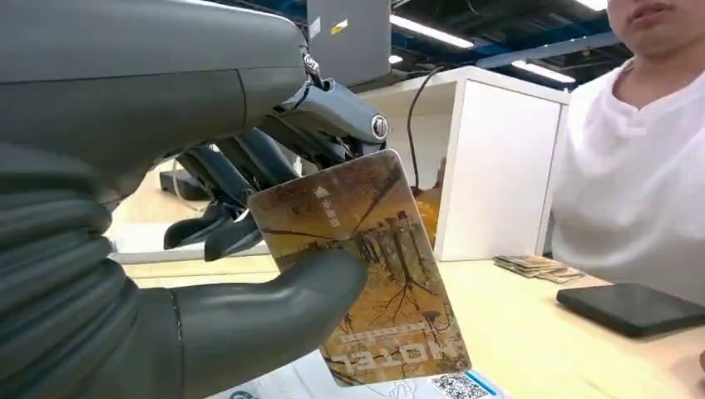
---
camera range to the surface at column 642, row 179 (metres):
0.531
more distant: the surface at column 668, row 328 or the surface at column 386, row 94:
surface at column 386, row 94
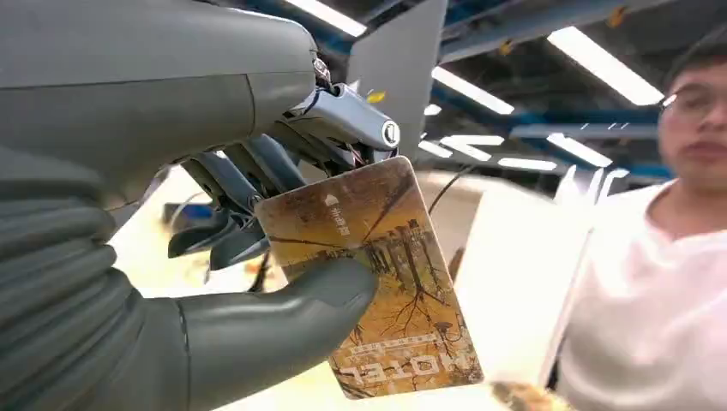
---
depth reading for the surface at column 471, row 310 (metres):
0.440
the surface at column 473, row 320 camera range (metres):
0.443
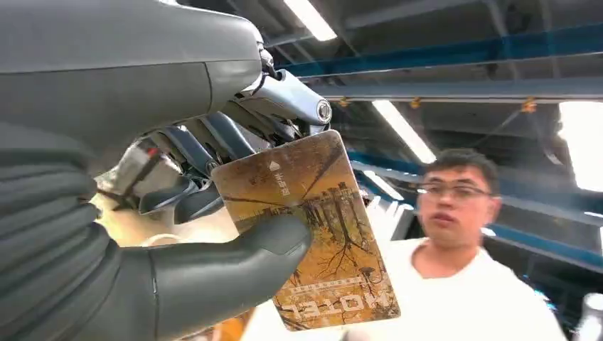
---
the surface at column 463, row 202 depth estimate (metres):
0.620
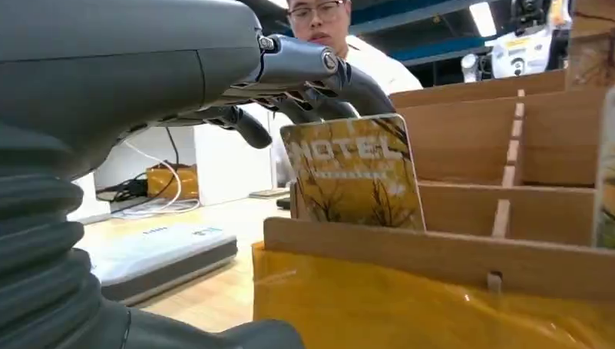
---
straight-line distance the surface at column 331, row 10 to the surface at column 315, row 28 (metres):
0.052
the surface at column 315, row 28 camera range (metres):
0.751
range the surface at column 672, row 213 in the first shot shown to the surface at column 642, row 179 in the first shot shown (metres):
0.062
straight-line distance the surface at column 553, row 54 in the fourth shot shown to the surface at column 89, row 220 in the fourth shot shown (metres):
1.896
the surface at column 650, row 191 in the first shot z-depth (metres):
0.518
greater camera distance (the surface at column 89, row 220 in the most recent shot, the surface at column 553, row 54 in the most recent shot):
surface at column 553, row 54 in the most recent shot
